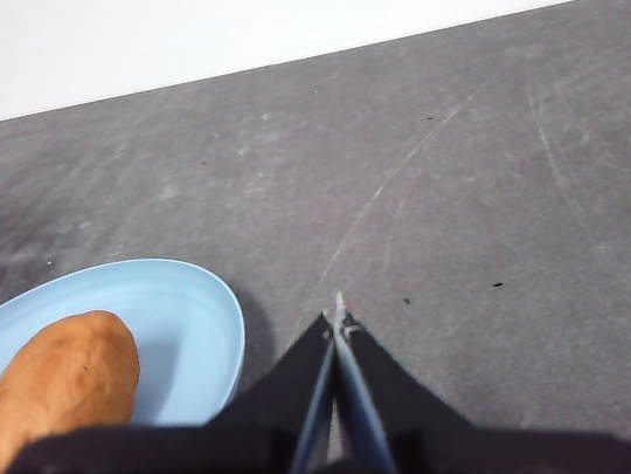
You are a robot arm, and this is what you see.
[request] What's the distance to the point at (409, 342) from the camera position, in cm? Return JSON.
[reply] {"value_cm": 28.2}
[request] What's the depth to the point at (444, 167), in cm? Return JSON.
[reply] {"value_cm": 41.7}
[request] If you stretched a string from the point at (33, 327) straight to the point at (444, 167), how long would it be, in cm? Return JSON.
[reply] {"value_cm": 31.2}
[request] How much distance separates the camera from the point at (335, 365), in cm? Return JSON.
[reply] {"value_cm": 11.3}
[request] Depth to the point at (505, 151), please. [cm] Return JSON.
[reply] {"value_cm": 41.6}
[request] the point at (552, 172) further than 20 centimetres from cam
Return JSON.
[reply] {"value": true}
